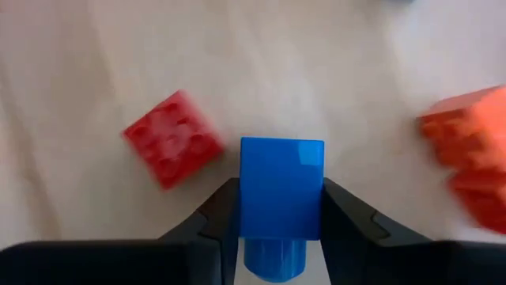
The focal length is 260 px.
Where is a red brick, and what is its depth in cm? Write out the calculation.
Pixel: (171, 138)
Opposite edges: (151, 110), (196, 171)
Size in the image = √((196 - 151)² + (171 - 110)²) = 76 px
Physical size ≈ 3.2 cm
Depth = focal length · physical size / size in the image = 260 · 3.2 / 76 = 10.9 cm
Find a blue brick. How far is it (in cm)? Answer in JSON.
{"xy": [281, 187], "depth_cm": 9.2}
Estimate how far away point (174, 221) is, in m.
0.125
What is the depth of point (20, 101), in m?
0.123
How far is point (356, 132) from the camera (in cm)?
13.1
